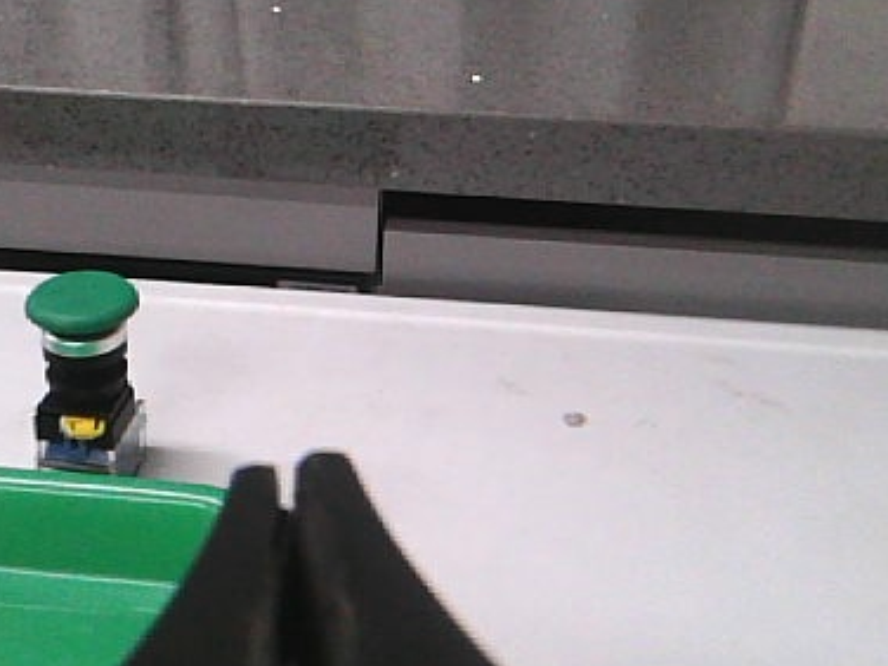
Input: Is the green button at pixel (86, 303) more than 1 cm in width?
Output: yes
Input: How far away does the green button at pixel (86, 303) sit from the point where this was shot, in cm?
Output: 39.2 cm
